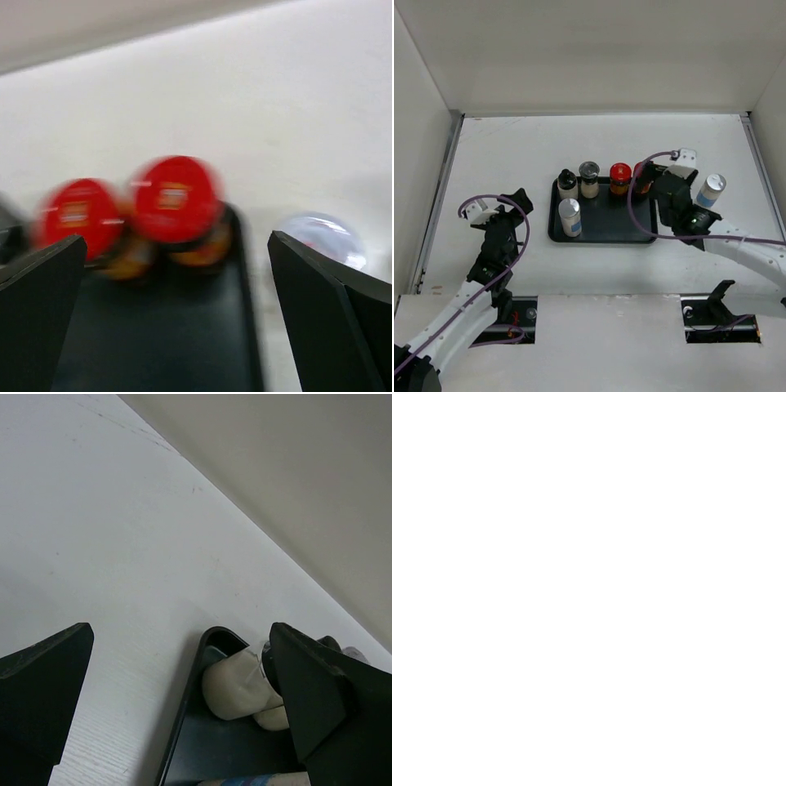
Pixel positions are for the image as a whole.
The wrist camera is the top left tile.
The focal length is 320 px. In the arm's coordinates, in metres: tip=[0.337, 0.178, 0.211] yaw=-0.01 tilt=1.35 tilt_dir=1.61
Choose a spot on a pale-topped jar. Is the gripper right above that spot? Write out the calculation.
Pale-topped jar: pixel (322, 237)
Spot straight below the gripper: (229, 304)
Gap right in the image: about 0.082 m
Gap up in the image: about 0.028 m
Image right, in the arm's axes = (cos(yaw), sin(yaw)) = (cos(-0.01), sin(-0.01)) = (1.000, -0.010)
Image up, in the arm's axes = (-sin(yaw), cos(yaw)) = (0.010, 1.000)
Move = gap right * image right + gap up * image up = 0.082 * (1.000, -0.010) + 0.028 * (0.010, 1.000) = (0.082, 0.027) m
Target = tip + move = (0.337, 0.178) + (0.082, 0.027) = (0.419, 0.205) m
Distance to move = sqrt(0.082^2 + 0.027^2) = 0.086 m
Lined up (within 0.02 m)? 0.086 >= 0.02, so no
